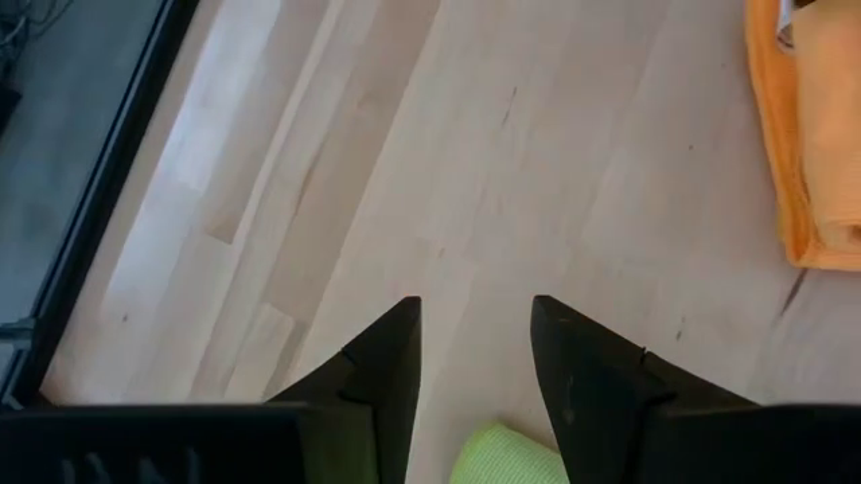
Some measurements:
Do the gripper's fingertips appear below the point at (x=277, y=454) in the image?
no

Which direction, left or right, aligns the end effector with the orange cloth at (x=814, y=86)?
right

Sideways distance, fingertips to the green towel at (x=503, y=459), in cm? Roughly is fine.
right 2 centimeters

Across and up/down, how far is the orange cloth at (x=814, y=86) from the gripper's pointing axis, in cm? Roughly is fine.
right 17 centimeters / up 6 centimeters

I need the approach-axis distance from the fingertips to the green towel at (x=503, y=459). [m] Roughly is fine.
~0.06 meters

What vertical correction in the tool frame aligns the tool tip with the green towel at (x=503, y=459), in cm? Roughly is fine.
down 11 centimeters

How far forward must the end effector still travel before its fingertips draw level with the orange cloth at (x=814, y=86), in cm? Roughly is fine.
~12 centimeters

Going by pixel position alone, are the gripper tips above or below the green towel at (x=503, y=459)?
above

